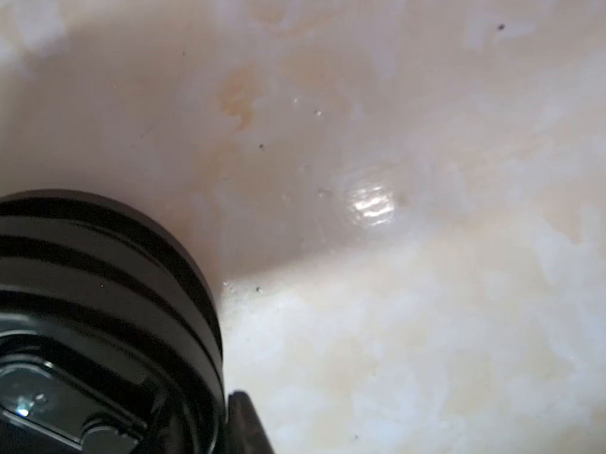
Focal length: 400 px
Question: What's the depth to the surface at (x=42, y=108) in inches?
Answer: 3.8 inches.

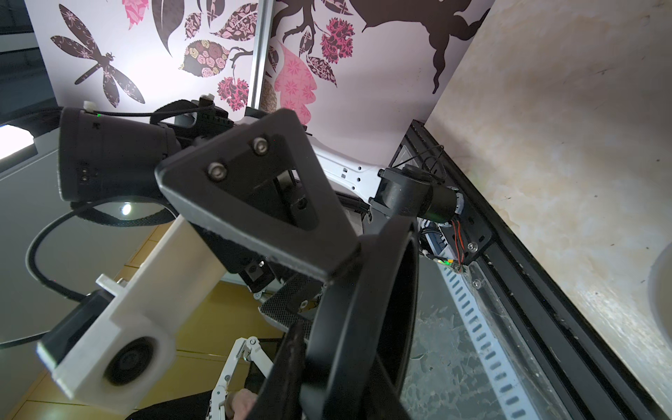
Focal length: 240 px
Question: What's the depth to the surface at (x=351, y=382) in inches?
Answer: 2.2 inches.

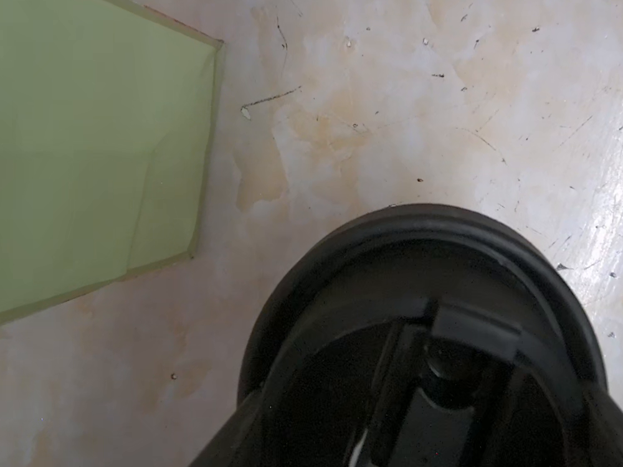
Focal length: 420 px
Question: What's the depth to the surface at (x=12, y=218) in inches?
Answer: 6.0 inches.

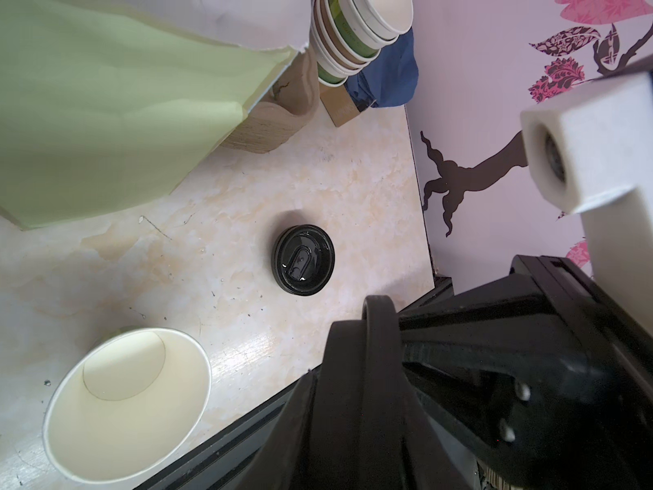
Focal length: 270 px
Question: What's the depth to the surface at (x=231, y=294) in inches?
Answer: 13.7 inches.

